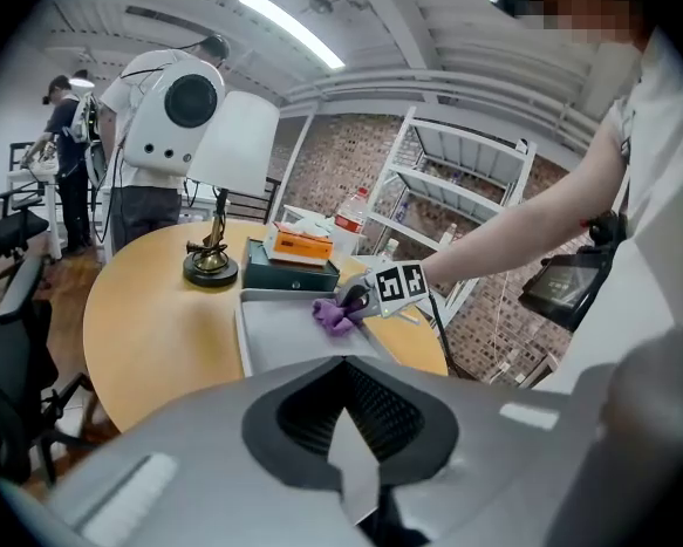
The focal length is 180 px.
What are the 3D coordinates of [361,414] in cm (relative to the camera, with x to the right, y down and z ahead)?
(1.1, 8.2, 8.7)

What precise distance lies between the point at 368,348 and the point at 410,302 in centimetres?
18.1

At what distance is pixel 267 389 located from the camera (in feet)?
0.216

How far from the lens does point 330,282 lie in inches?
19.41

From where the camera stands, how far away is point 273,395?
0.204ft

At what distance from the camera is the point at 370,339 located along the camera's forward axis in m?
0.407

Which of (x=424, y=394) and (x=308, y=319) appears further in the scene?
(x=308, y=319)

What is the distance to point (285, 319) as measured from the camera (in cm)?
37.7

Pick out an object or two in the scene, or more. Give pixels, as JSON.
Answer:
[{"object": "metal shelf", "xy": [453, 197]}]

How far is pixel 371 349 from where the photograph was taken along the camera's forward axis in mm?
388

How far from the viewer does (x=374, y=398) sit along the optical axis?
0.077m

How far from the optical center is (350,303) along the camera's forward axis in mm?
398

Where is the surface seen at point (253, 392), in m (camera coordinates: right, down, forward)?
(-0.037, 0.051, 0.062)

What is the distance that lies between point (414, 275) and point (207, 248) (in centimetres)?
46.4

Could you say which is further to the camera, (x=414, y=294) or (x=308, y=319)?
(x=308, y=319)

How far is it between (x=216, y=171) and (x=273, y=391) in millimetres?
405

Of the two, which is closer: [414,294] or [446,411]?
[446,411]

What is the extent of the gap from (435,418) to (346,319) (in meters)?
0.344
